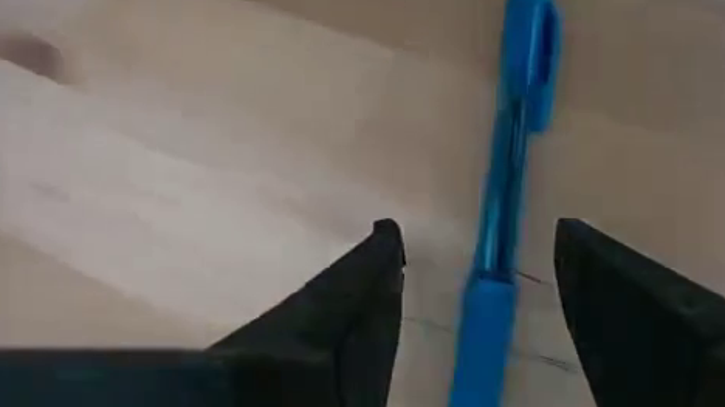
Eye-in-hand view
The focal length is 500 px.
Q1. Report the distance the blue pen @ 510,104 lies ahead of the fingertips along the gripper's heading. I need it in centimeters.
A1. Around 2.8 cm forward.

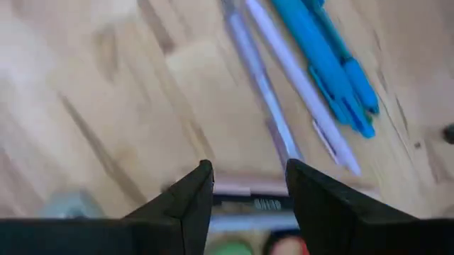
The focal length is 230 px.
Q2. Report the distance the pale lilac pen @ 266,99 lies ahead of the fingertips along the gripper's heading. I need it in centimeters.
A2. Around 5.9 cm forward.

